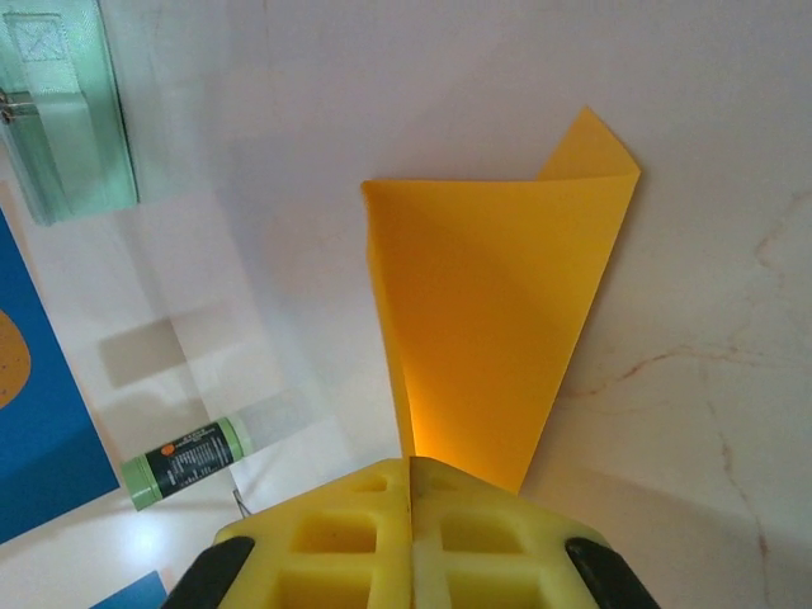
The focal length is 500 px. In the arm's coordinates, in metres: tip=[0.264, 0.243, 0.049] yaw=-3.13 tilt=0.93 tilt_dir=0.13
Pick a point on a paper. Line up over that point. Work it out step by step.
Paper: at (486, 269)
Where the gripper would land: (531, 408)
Error right in the image ≈ -0.017 m
Error up in the image ≈ 0.028 m
Image right, in the arm's axes = (cos(yaw), sin(yaw)) = (cos(-3.13), sin(-3.13)) = (-1.000, -0.012)
Image up, in the arm's axes = (-sin(yaw), cos(yaw)) = (0.012, -1.000)
Move = error right × image right + error up × image up = -0.017 × (-1.000, -0.012) + 0.028 × (0.012, -1.000) = (0.017, -0.028) m
Target = tip + move = (0.264, 0.243) + (0.017, -0.028) = (0.281, 0.215) m
Distance to move = √(0.017² + (-0.028)²) = 0.033 m
Lined up to begin with (within 0.02 m)? 0.033 ≥ 0.02, so no
